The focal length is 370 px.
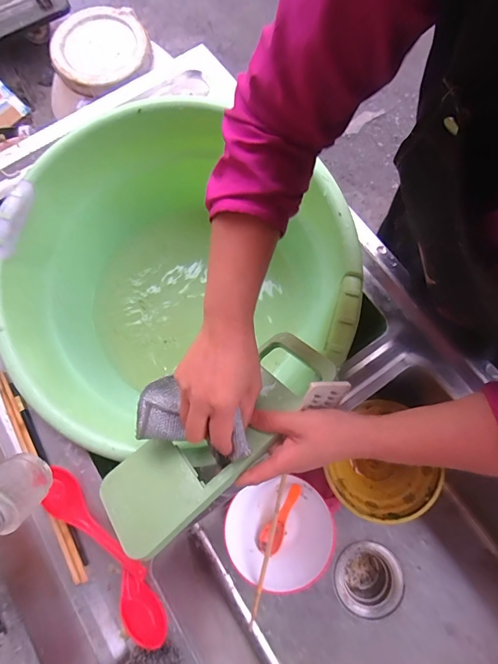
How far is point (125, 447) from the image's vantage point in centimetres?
43.9

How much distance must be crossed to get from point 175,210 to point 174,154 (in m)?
0.100

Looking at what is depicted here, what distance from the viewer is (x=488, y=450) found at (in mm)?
314

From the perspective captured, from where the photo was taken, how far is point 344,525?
0.640 metres

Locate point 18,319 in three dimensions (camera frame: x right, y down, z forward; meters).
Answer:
(-0.303, -0.016, 0.489)

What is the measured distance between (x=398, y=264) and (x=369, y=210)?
38.48 inches

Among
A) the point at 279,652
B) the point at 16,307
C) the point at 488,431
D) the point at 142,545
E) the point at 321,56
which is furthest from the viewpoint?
the point at 279,652

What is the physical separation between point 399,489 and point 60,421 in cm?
49.2

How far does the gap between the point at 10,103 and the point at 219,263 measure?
1278mm

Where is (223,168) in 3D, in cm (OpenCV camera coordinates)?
(-2.3, -14.8, 33.7)

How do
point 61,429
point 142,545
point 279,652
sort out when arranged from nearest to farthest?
point 142,545 < point 61,429 < point 279,652

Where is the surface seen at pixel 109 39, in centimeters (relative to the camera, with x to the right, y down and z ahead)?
(-34.6, -72.3, 91.9)

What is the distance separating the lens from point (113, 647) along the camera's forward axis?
39.8 cm

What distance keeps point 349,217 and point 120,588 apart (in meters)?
0.503

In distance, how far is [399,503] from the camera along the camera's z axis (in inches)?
21.88

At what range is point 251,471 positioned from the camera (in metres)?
0.374

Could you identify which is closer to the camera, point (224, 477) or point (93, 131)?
point (224, 477)

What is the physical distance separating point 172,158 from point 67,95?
0.579m

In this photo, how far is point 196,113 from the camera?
1.834 ft

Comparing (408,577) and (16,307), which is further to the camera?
(408,577)

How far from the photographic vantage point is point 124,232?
0.638m

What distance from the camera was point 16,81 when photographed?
140.6cm
